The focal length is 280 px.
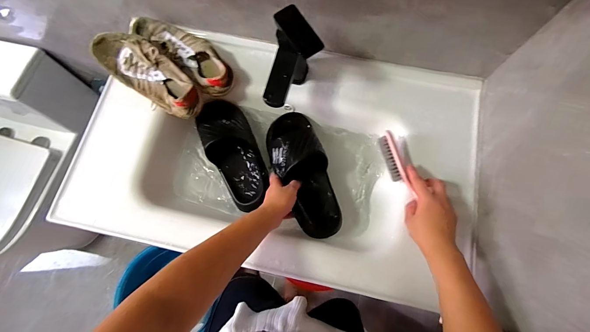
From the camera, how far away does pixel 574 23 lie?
404 millimetres

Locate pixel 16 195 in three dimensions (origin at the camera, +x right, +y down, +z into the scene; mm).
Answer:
(-1234, 129, 1263)

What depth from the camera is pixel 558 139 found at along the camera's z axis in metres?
0.391

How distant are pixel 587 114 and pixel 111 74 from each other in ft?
2.692

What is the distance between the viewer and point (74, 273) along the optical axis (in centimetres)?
137.3

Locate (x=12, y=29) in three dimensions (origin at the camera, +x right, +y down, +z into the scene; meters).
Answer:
(-1.038, -0.502, 1.046)

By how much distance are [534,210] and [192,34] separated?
705 mm

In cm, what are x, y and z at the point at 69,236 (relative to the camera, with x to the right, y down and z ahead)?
(-106.3, 33.2, 134.4)

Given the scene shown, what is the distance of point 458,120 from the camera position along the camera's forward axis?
0.584 m

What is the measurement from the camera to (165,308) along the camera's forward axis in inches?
12.63

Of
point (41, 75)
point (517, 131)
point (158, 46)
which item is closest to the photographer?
point (517, 131)

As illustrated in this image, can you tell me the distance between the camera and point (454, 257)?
0.412m

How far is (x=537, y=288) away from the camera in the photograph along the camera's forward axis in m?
0.366

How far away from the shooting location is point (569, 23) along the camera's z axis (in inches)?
16.23

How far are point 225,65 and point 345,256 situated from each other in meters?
0.456

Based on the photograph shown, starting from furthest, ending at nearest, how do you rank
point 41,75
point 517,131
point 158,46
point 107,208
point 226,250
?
point 41,75 → point 158,46 → point 107,208 → point 517,131 → point 226,250

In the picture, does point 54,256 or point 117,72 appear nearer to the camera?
point 117,72

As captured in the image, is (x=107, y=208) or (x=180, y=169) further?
(x=180, y=169)

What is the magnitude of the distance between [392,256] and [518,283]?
7.11 inches

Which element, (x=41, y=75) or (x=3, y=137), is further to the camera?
(x=3, y=137)

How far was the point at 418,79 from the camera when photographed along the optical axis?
1.970 feet

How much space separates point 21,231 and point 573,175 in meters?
1.505

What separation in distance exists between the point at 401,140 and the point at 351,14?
0.870ft
